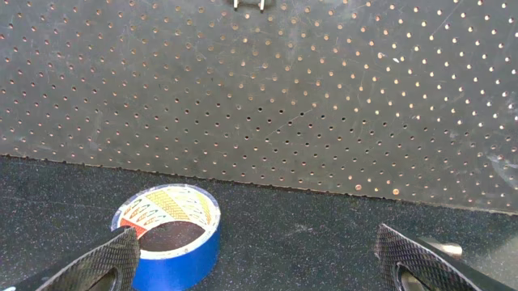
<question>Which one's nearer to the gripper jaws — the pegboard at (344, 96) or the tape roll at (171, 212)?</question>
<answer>tape roll</answer>
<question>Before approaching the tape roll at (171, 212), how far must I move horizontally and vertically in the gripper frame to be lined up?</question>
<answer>95 mm to the left; 122 mm down</answer>
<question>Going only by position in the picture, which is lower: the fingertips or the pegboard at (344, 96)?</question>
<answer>the fingertips</answer>
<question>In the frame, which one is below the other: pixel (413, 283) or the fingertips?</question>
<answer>pixel (413, 283)</answer>
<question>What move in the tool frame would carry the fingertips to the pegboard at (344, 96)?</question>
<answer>99 mm to the right; 22 mm down; 236 mm forward</answer>
